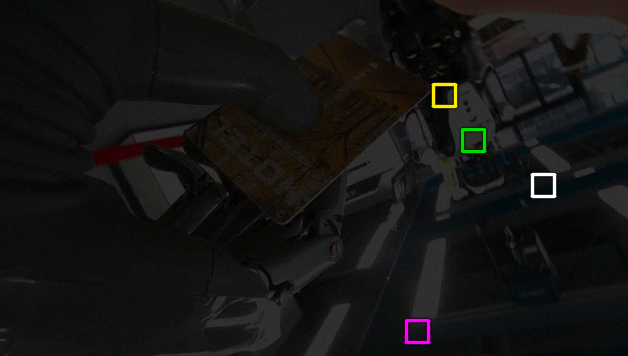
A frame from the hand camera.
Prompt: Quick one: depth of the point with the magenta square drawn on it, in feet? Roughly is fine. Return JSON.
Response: {"answer_ft": 8}

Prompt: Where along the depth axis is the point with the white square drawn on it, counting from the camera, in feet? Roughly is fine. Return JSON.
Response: {"answer_ft": 13}

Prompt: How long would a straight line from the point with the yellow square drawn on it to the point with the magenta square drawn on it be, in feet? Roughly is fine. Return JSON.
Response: {"answer_ft": 6}

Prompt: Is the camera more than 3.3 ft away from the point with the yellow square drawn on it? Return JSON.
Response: {"answer": true}

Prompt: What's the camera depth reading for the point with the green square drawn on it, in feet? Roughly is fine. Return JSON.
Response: {"answer_ft": 6}

